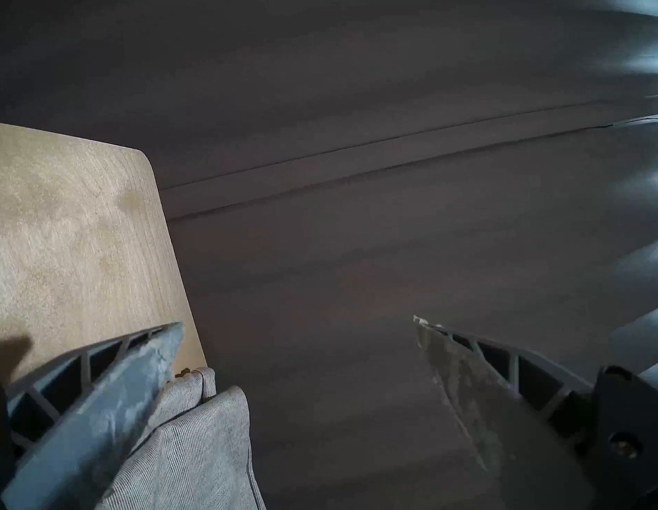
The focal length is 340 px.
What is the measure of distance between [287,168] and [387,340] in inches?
19.69

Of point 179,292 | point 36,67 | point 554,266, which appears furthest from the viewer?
point 554,266

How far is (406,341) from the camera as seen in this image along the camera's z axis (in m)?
0.88

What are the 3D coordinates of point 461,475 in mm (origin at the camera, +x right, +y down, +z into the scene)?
(406, 672, 979)

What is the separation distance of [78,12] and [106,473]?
1.00 metres

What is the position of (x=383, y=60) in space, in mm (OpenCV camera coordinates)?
(129, -444, 734)

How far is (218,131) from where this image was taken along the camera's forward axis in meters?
0.73

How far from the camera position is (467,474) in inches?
38.59

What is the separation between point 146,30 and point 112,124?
0.756 ft

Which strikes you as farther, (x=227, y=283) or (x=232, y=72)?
(x=227, y=283)

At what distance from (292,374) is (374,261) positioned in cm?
35.8

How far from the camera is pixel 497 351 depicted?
87mm

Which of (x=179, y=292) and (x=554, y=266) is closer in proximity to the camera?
(x=179, y=292)

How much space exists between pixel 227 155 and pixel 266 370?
1.776 ft

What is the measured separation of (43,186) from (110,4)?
81.2 cm

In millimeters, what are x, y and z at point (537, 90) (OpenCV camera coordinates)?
(532, -410, 788)

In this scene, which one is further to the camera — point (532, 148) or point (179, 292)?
point (532, 148)

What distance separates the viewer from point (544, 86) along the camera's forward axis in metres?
0.79

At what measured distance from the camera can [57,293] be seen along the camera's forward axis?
5.88 inches

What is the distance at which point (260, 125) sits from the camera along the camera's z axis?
73.8 centimetres

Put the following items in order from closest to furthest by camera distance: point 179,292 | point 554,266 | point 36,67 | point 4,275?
1. point 4,275
2. point 179,292
3. point 36,67
4. point 554,266

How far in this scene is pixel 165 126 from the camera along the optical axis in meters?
0.71

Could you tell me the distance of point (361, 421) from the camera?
35.79 inches
